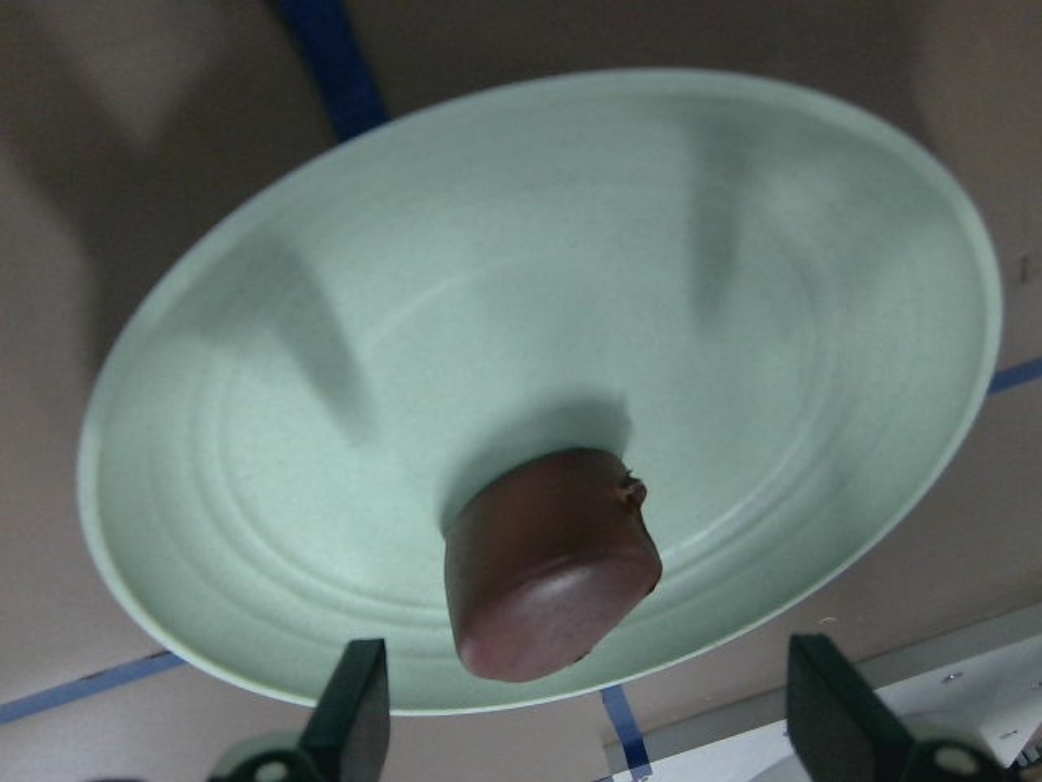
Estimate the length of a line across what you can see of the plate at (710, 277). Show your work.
Actual size ≈ 17.7 cm
Opposite edges: (85, 529), (992, 253)
Size in the image = √((992 − 85)² + (529 − 253)²) = 948 px
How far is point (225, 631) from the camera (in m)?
0.185
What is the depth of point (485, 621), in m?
0.171
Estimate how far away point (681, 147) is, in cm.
13.4
